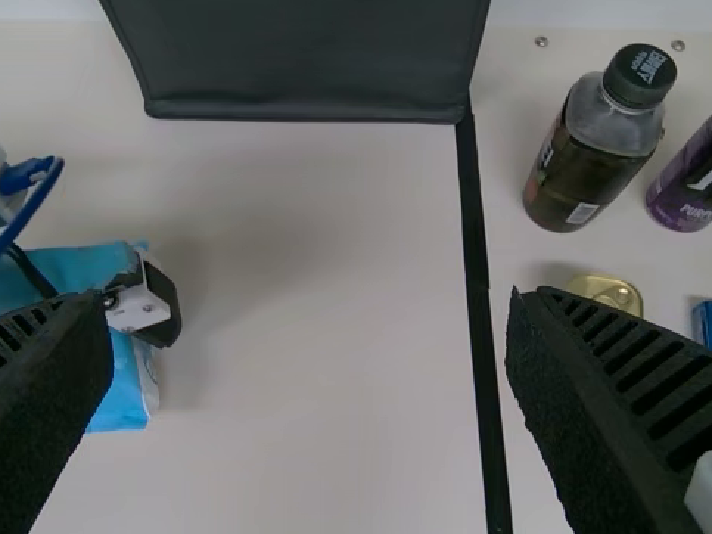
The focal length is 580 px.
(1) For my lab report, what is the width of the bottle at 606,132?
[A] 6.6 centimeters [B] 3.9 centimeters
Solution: [A]
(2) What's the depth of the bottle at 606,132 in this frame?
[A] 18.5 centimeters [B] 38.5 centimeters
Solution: [B]
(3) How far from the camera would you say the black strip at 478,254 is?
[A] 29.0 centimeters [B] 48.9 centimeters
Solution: [B]
